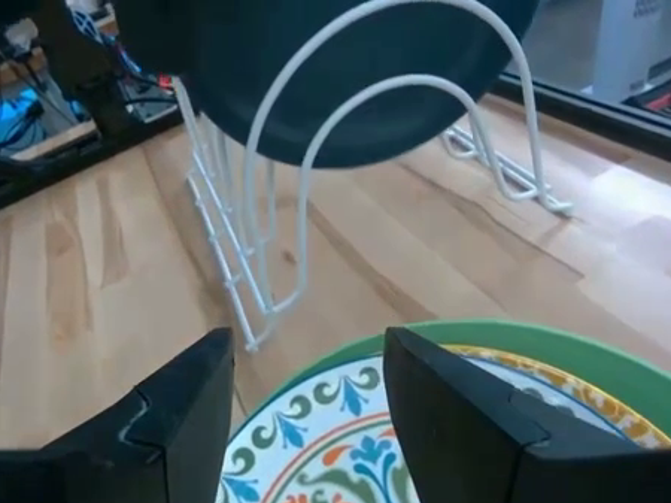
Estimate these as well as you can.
[INFO] L/R offset from the jaws to the dark plate near [419, 38]: 65 mm right.
[INFO] the floral plate near [316, 478] distance from fingertips: 145 mm.
[INFO] the dark plate near [419, 38] approach depth from fingertips: 195 mm.
[INFO] fingers-to-dark plate near [419, 38] vertical offset, gripper frame: 79 mm up.
